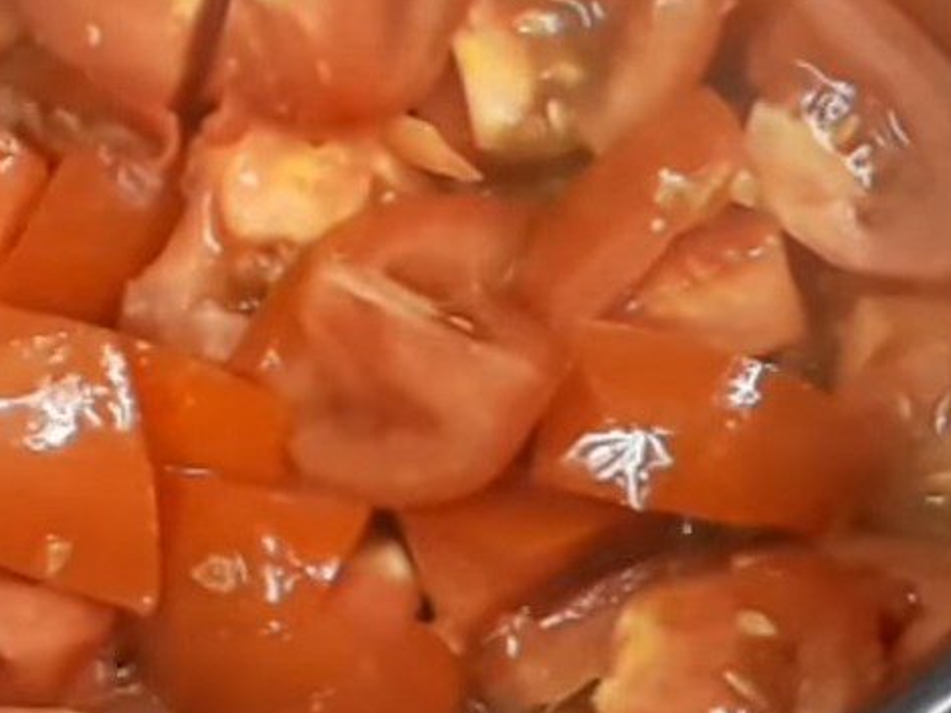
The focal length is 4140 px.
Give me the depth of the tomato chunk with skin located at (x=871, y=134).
46 centimetres.

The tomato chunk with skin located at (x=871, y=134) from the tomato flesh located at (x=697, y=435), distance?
5 centimetres.

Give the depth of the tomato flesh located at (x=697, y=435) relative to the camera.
43 centimetres.

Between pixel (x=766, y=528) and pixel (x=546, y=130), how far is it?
6 centimetres.

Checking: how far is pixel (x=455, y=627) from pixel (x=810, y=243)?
6 centimetres.

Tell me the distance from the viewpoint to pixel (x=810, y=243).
46 centimetres.

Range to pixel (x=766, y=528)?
44 centimetres.

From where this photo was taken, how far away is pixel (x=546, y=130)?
47 centimetres.

